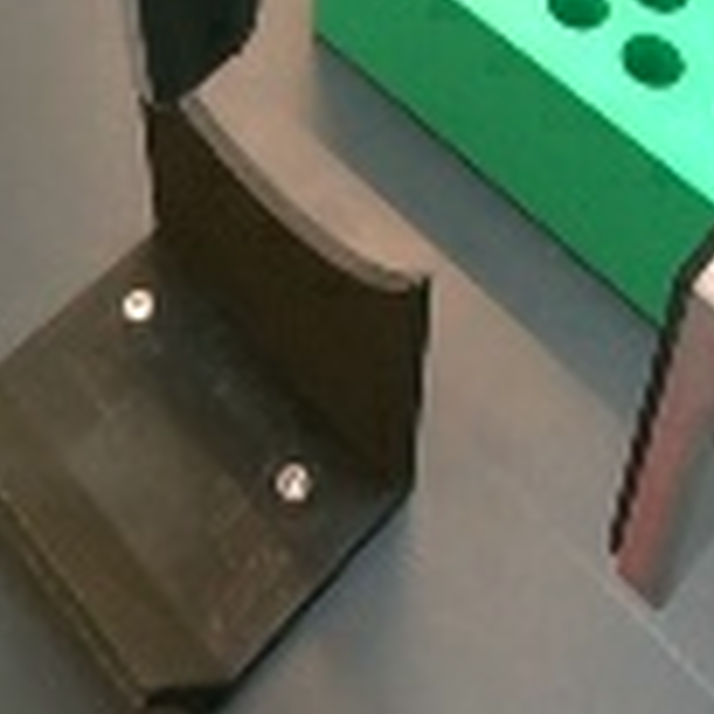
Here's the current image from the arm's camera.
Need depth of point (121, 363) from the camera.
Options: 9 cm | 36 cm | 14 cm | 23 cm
36 cm
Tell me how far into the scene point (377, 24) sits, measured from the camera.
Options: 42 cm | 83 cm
42 cm
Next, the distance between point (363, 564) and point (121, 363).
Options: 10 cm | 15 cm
10 cm
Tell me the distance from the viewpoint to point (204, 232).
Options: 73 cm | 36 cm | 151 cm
36 cm
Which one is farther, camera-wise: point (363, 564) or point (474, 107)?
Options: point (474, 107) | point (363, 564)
point (474, 107)
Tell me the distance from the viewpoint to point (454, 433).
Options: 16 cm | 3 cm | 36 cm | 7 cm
36 cm
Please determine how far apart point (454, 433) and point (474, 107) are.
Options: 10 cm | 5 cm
10 cm
